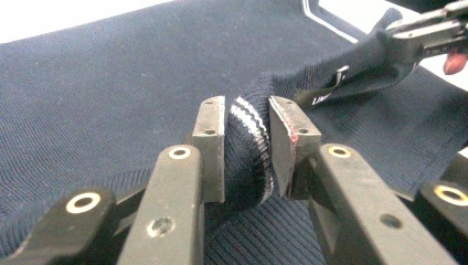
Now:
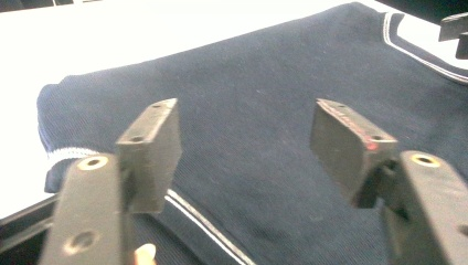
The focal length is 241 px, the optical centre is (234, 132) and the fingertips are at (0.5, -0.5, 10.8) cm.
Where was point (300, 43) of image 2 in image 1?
[206, 18]
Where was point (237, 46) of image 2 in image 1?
[123, 24]
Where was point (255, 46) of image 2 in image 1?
[147, 24]
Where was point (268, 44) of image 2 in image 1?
[165, 20]
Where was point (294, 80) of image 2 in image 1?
[190, 59]
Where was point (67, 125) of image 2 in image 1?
out of view
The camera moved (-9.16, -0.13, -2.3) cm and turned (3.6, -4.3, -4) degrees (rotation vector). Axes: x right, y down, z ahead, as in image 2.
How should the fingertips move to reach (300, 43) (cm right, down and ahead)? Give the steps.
In image 1: (206, 18)
Lens distortion: small
Corrected for the turn = (206, 18) rotated by (-3.6, 4.3, 4) degrees = (232, 35)
Parallax in x = 232 − 300 = -68 px
Pixels from centre = 232 − 234 = -2 px
Depth = (focal length × move right − pixels from centre × move ahead) / parallax = (241 × (-9.16) − (-2) × (-2.3)) / (-68) = (-2207.56 − 4.6) / (-68) = -2212.16 / (-68) = 32.5 cm
Right of the camera = (x − centre x) × depth / focal length = (300 − 234) × 32.5 / 241 = 8.9 cm
Down from the camera = (y − centre y) × depth / focal length = (43 − 132) × 32.5 / 241 = -12.0 cm
From the fingertips = (right, down, depth) − fingertips = (8.9, -12.0, 32.5) − (0.5, -0.5, 10.8) = (8.4, -11.5, 21.7) cm
Would closing now pinch that exact spot? no
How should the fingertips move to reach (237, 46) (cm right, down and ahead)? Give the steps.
In image 1: (123, 24)
Lens distortion: small
Corrected for the turn = (123, 24) rotated by (-3.6, 4.3, 4) degrees = (154, 38)
Parallax in x = 154 − 237 = -83 px
Pixels from centre = 154 − 234 = -80 px
Depth = (focal length × move right − pixels from centre × move ahead) / parallax = (241 × (-9.16) − (-80) × (-2.3)) / (-83) = (-2207.56 − 184) / (-83) = -2391.56 / (-83) = 28.8 cm
Right of the camera = (x − centre x) × depth / focal length = (237 − 234) × 28.8 / 241 = 0.4 cm
Down from the camera = (y − centre y) × depth / focal length = (46 − 132) × 28.8 / 241 = -10.3 cm
From the fingertips = (right, down, depth) − fingertips = (0.4, -10.3, 28.8) − (0.5, -0.5, 10.8) = (-0.1, -9.8, 18.0) cm
Would closing now pinch that exact spot? no
